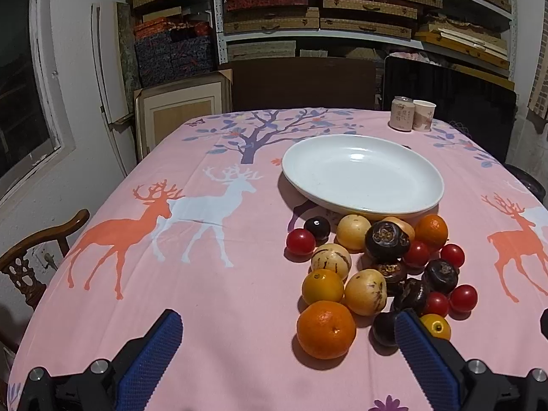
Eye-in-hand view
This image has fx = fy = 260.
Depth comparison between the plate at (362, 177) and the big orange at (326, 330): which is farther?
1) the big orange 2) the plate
2
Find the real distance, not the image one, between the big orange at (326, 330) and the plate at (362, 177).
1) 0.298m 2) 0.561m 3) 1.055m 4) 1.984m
1
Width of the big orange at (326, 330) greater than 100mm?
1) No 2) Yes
1
